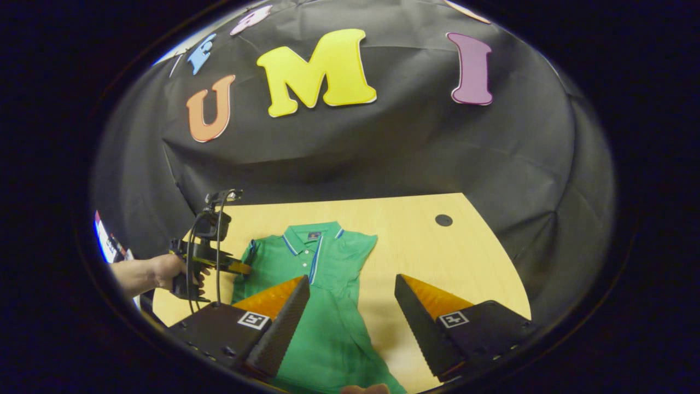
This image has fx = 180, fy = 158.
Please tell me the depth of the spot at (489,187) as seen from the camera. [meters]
Roughly 0.487 meters from the viewpoint.
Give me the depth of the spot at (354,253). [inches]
It's 15.4 inches away.
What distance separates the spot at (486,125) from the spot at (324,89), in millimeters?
504 millimeters
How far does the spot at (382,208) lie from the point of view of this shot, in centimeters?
It's roughly 54.4 centimeters from the lens.
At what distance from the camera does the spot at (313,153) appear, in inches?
Its depth is about 21.1 inches.
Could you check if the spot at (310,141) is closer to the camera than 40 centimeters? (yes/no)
No.
